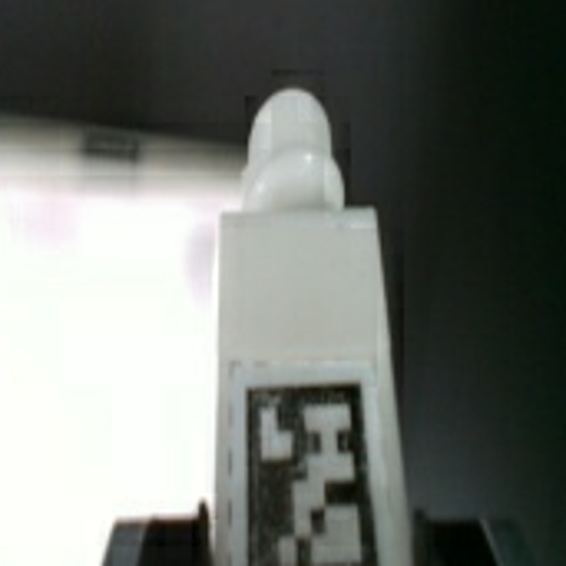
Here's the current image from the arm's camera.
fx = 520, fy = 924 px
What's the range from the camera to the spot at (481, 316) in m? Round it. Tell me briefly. The depth of the spot at (481, 316) is 0.25 meters.
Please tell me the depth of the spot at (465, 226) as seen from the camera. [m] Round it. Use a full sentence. The distance between the lens and the spot at (465, 226) is 0.24 meters.
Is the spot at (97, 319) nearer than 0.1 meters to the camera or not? No.
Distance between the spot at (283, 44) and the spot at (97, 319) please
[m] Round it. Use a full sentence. The estimated distance from the spot at (97, 319) to the spot at (283, 44) is 0.10 meters.
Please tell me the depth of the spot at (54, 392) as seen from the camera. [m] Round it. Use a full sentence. The camera's distance to the spot at (54, 392) comes out to 0.23 meters.
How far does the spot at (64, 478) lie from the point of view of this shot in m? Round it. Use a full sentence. The spot at (64, 478) has a depth from the camera of 0.24 meters.
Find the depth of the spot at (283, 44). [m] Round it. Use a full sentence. As far as I can tell, the spot at (283, 44) is 0.21 meters from the camera.
